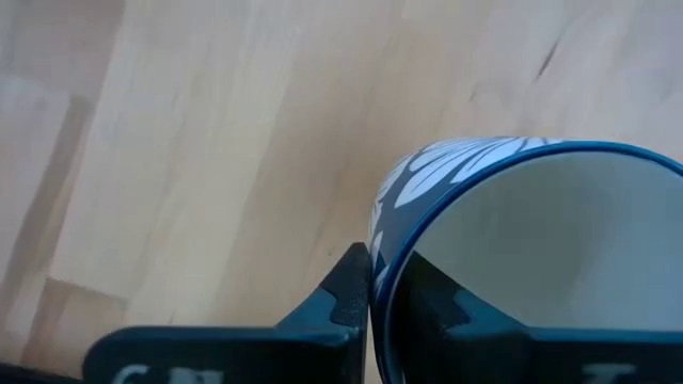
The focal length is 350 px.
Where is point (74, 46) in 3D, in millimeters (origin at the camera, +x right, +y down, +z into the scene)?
(-144, -80, 182)

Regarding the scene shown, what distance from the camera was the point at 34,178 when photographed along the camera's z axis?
0.617ft

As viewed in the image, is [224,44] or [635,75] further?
[635,75]

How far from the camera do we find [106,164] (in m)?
0.192

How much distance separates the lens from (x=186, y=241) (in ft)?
0.666

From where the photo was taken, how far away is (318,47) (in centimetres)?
19.8

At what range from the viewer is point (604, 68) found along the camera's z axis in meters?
0.222

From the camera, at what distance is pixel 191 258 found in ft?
0.672

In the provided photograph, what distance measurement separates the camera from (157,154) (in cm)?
19.5

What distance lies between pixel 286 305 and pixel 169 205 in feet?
0.303

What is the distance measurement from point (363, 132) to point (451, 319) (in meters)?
0.159

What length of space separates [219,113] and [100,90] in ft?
0.208

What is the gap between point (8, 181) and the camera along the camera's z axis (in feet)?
0.612

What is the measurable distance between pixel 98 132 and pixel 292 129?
107 mm

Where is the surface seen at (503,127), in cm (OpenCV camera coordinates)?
(10.1, -4.3, 21.9)

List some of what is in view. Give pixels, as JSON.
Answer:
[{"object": "glossy blue floral mug", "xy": [512, 245]}]

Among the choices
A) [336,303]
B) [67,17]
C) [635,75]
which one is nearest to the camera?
[336,303]

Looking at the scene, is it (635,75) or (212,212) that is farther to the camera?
(635,75)
